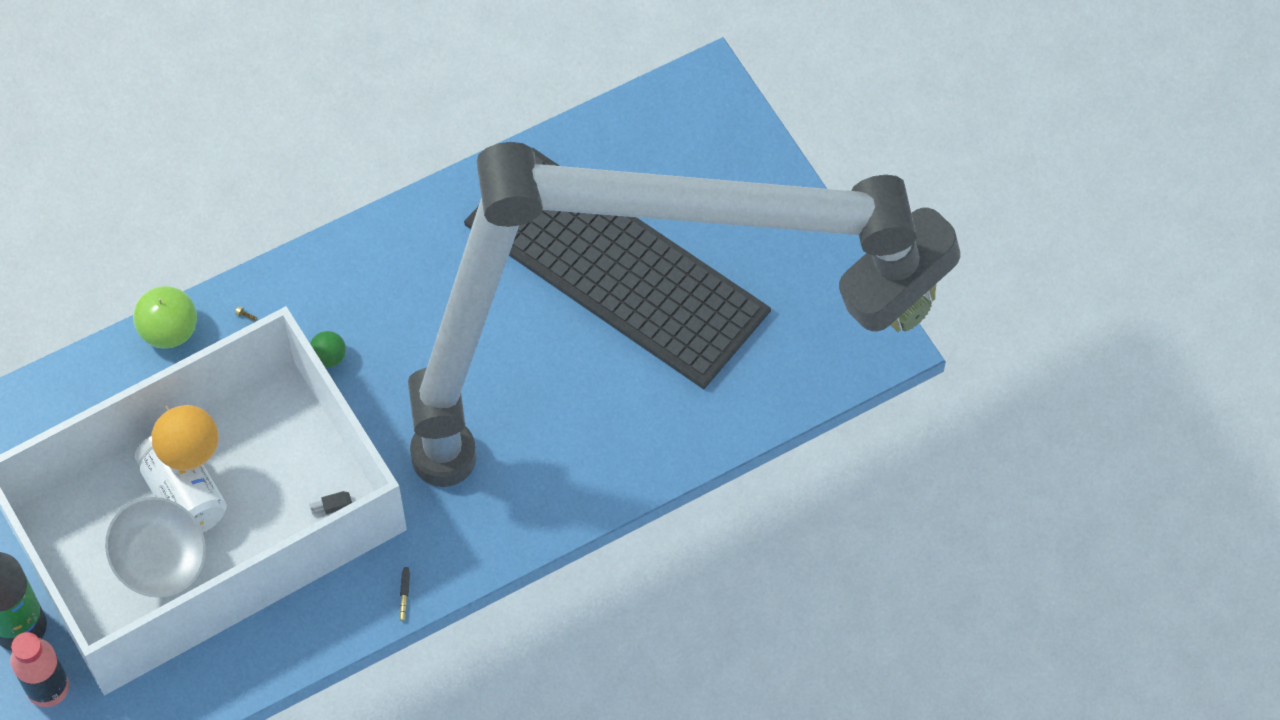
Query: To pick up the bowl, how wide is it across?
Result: 0.11 metres
